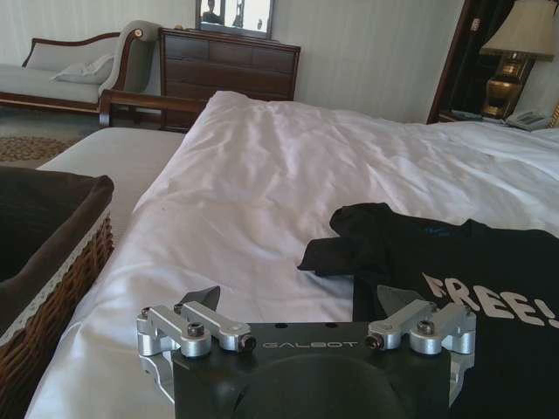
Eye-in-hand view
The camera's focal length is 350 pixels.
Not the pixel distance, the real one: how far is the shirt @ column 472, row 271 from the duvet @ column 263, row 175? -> 0.41 meters
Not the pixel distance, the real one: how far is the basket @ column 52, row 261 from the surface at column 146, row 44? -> 2.86 meters
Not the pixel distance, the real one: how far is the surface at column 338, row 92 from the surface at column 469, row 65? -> 1.27 meters
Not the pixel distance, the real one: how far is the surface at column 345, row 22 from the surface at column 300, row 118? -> 2.44 meters
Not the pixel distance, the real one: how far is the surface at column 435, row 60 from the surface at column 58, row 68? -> 3.53 meters
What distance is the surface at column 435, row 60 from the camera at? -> 3.42 meters
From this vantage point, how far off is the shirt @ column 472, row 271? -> 0.49 meters
